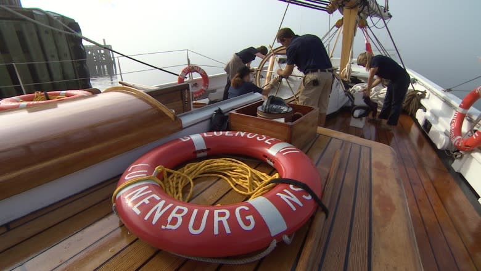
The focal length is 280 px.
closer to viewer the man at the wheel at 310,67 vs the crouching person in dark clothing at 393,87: the man at the wheel
